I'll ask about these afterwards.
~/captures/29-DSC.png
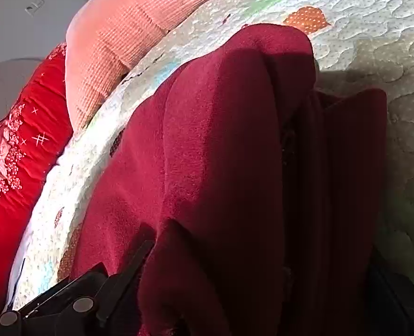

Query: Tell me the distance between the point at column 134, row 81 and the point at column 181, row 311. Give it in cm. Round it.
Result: 47
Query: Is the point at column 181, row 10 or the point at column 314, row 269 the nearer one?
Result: point at column 314, row 269
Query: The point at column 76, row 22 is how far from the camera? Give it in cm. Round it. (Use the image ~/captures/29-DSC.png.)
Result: 57
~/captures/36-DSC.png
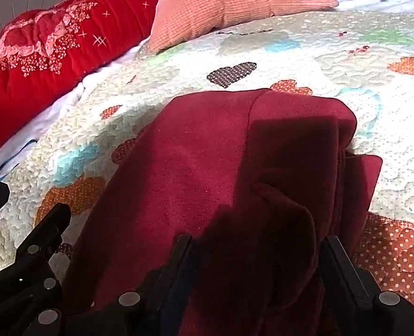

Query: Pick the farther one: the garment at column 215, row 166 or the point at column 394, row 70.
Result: point at column 394, row 70
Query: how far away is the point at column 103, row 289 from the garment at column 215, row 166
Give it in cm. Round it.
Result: 11
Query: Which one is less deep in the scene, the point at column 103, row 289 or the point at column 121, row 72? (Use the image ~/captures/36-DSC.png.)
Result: point at column 103, row 289
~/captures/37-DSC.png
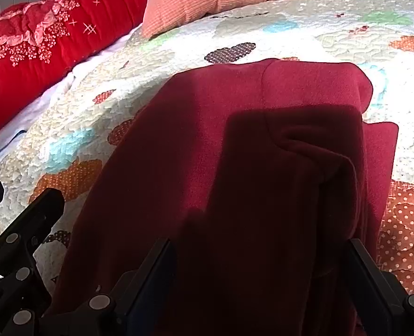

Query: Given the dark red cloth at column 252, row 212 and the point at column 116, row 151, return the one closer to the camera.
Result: dark red cloth at column 252, row 212
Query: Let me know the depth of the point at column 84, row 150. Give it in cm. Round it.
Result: 35
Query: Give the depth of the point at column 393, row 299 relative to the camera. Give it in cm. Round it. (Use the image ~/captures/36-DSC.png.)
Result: 6
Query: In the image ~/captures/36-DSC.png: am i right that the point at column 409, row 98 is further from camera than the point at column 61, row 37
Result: No.
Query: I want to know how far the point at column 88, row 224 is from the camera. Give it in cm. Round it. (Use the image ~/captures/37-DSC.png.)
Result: 18
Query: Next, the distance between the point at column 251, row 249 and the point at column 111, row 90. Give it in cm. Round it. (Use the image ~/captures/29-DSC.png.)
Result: 56
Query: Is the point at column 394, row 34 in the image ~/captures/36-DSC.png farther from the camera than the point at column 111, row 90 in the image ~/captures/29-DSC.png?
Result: No.
